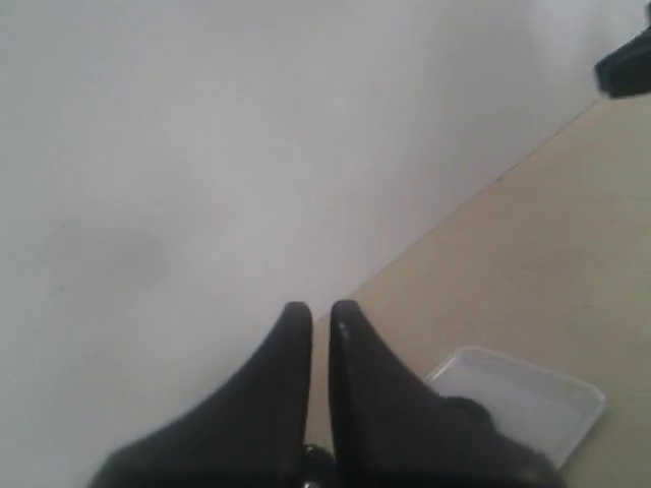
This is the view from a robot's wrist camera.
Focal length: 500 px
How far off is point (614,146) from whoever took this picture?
104.2 centimetres

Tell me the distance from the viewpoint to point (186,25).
68.1 centimetres

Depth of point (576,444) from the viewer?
48.4 centimetres

